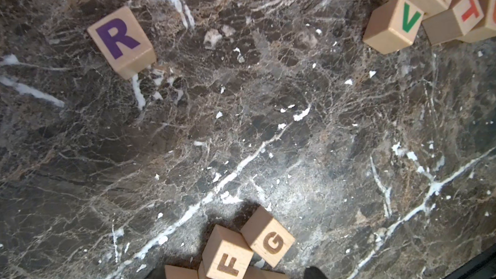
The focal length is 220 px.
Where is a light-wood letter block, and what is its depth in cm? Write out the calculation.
Position in the image: (117, 33)
Edge pixels: (104, 55), (142, 31)
Apparent size = sqrt((142 - 104)^2 + (55 - 31)^2) = 45 px
Physical size: about 2.9 cm
Distance from the camera = focal length * physical size / apparent size = 220 * 2.9 / 45 = 14.2 cm
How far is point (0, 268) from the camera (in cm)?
16.5
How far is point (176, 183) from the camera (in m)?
0.19
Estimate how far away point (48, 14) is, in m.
0.16
